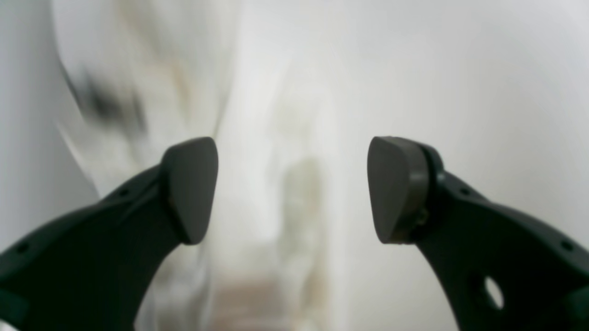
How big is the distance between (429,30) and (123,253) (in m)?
0.17

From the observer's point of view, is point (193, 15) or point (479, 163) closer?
point (479, 163)

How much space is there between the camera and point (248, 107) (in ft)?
0.66

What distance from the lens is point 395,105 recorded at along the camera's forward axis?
0.490ft

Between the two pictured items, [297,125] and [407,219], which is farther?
[297,125]

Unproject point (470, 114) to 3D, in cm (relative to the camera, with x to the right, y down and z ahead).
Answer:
(9.2, -2.9, 13.3)

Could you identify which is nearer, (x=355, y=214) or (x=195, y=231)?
(x=195, y=231)

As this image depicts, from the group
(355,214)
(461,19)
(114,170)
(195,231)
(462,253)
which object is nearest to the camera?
(462,253)

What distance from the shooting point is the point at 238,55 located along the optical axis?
194mm

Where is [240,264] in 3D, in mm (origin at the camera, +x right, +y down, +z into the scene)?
(-53, 87, 226)

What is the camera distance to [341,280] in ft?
0.60

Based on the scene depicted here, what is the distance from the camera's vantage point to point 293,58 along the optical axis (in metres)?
0.17

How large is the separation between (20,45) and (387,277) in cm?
56.4

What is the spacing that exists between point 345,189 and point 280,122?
71 millimetres

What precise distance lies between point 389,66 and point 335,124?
0.156 feet

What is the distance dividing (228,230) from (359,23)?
190 mm

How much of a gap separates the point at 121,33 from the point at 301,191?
234 mm

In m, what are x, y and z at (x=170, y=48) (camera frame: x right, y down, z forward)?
(-0.114, -0.105, 0.219)

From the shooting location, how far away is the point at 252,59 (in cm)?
19.0

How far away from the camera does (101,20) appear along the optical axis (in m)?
0.25

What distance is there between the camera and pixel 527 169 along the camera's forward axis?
12.5cm

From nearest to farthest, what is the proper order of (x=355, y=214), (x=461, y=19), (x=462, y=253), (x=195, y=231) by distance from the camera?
(x=462, y=253) < (x=195, y=231) < (x=461, y=19) < (x=355, y=214)

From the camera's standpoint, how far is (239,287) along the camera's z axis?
0.23m
